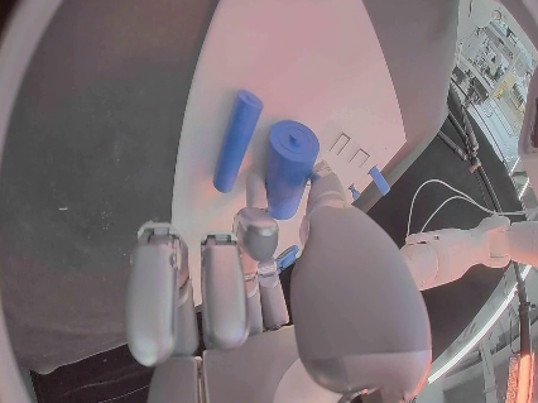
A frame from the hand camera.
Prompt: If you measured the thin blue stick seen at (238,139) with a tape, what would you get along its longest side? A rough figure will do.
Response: 5 cm

